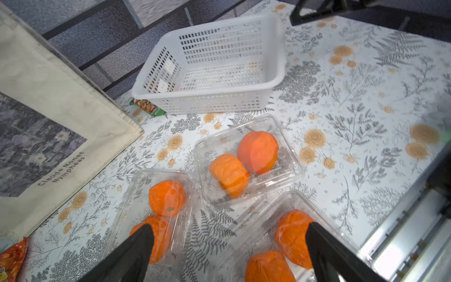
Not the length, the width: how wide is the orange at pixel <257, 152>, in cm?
6.9 cm
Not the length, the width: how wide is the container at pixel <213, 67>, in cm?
24.5 cm
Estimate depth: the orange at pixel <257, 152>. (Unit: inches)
10.5 in
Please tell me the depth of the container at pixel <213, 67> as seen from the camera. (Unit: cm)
51.8 cm
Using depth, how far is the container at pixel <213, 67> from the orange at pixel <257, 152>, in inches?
14.2 in
